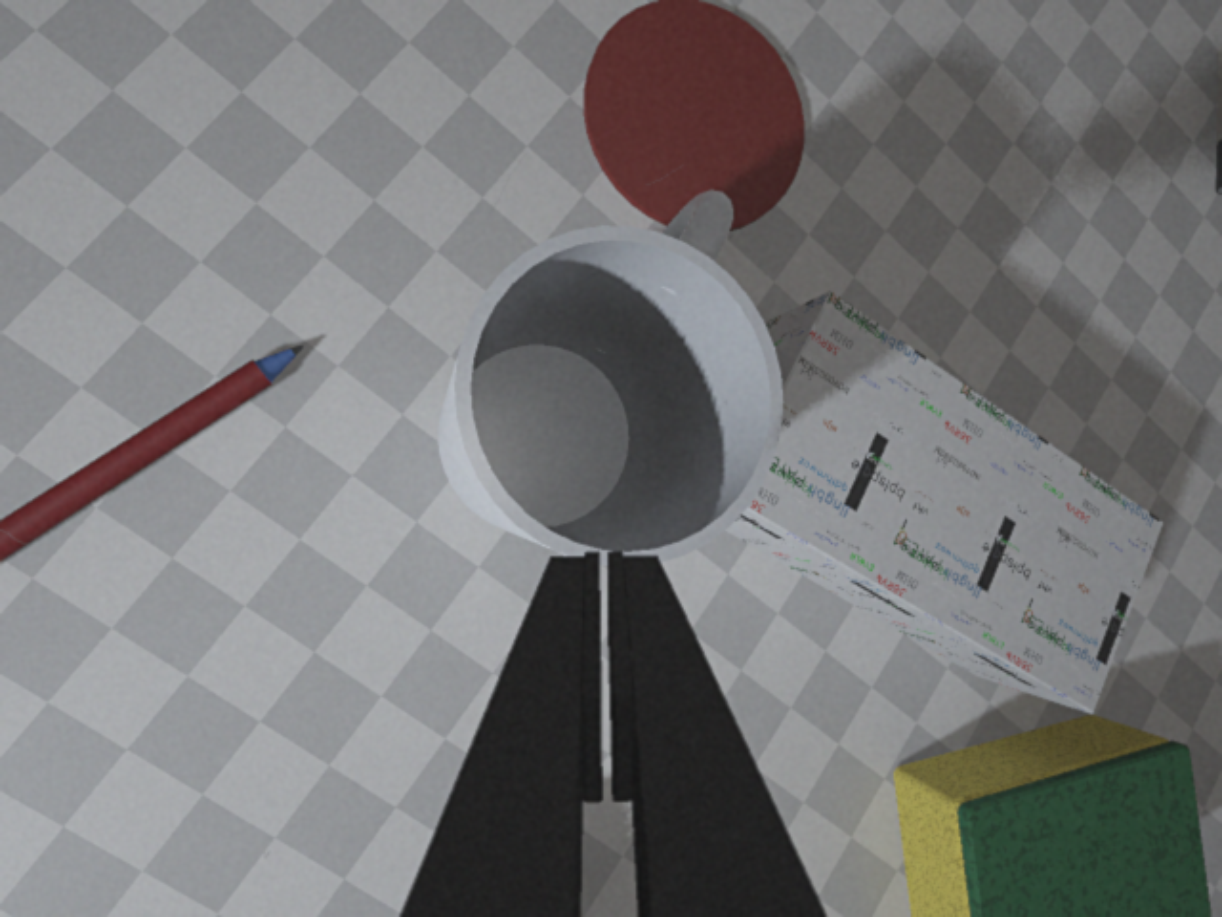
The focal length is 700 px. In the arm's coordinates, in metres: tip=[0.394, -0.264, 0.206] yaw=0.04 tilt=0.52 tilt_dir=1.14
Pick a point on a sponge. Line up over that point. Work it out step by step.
Sponge: pixel (1054, 826)
Going straight down, the gripper lands at: (497, 538)
Gap right in the image ≈ 0.192 m
Gap up in the image ≈ -0.104 m
Image right, in the arm's axes = (cos(yaw), sin(yaw)) = (cos(0.04), sin(0.04)) = (0.999, 0.040)
Image up, in the arm's axes = (-sin(yaw), cos(yaw)) = (-0.040, 0.999)
Move = gap right × image right + gap up × image up = 0.192 × (0.999, 0.040) + (-0.104) × (-0.040, 0.999) = (0.196, -0.096) m
Target = tip + move = (0.394, -0.264) + (0.196, -0.096) = (0.590, -0.360) m
Length of the move = √(0.196² + (-0.096)²) = 0.218 m
Lined up before the move (within 0.02 m)? 0.218 ≥ 0.02, so no
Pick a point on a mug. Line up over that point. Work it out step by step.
Mug: pixel (615, 392)
Going straight down, the gripper lands at: (497, 538)
Gap right in the image ≈ 0.042 m
Gap up in the image ≈ 0.051 m
Image right, in the arm's axes = (cos(yaw), sin(yaw)) = (cos(0.04), sin(0.04)) = (0.999, 0.040)
Image up, in the arm's axes = (-sin(yaw), cos(yaw)) = (-0.040, 0.999)
Move = gap right × image right + gap up × image up = 0.042 × (0.999, 0.040) + 0.051 × (-0.040, 0.999) = (0.040, 0.053) m
Target = tip + move = (0.394, -0.264) + (0.040, 0.053) = (0.434, -0.211) m
Length of the move = √(0.040² + 0.053²) = 0.066 m
Lined up before the move (within 0.02 m)? 0.066 ≥ 0.02, so no
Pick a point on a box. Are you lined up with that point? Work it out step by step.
Box: pixel (944, 511)
Going straight down, the gripper lands at: (497, 538)
Gap right in the image ≈ 0.138 m
Gap up in the image ≈ 0.008 m
Image right, in the arm's axes = (cos(yaw), sin(yaw)) = (cos(0.04), sin(0.04)) = (0.999, 0.040)
Image up, in the arm's axes = (-sin(yaw), cos(yaw)) = (-0.040, 0.999)
Move = gap right × image right + gap up × image up = 0.138 × (0.999, 0.040) + 0.008 × (-0.040, 0.999) = (0.138, 0.014) m
Target = tip + move = (0.394, -0.264) + (0.138, 0.014) = (0.532, -0.250) m
Length of the move = √(0.138² + 0.014²) = 0.139 m
Lined up (within 0.02 m)? 0.139 ≥ 0.02, so no
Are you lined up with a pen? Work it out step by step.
Pen: pixel (138, 451)
Going straight down, the gripper lands at: (497, 538)
Gap right in the image ≈ -0.105 m
Gap up in the image ≈ 0.029 m
Image right, in the arm's axes = (cos(yaw), sin(yaw)) = (cos(0.04), sin(0.04)) = (0.999, 0.040)
Image up, in the arm's axes = (-sin(yaw), cos(yaw)) = (-0.040, 0.999)
Move = gap right × image right + gap up × image up = -0.105 × (0.999, 0.040) + 0.029 × (-0.040, 0.999) = (-0.106, 0.025) m
Target = tip + move = (0.394, -0.264) + (-0.106, 0.025) = (0.288, -0.239) m
Length of the move = √((-0.106)² + 0.025²) = 0.109 m
Lined up (within 0.02 m)? 0.109 ≥ 0.02, so no
